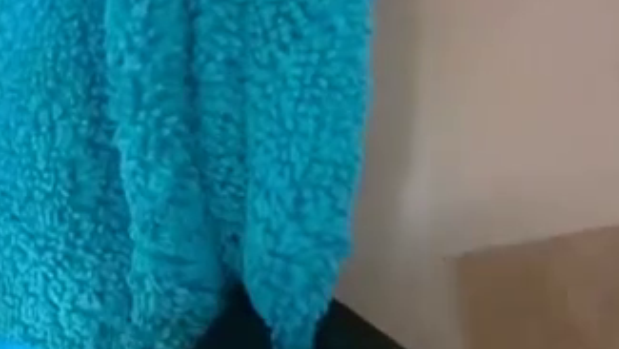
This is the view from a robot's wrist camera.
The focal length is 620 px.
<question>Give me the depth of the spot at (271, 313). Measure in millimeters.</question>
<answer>90mm</answer>
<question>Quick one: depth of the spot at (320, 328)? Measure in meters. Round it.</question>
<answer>0.09m</answer>
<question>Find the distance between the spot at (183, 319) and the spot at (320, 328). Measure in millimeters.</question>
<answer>26mm</answer>
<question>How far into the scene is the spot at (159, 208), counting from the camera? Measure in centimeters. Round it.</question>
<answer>10cm</answer>
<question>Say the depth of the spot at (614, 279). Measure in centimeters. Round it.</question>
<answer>9cm</answer>
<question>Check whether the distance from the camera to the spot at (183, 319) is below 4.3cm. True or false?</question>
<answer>False</answer>
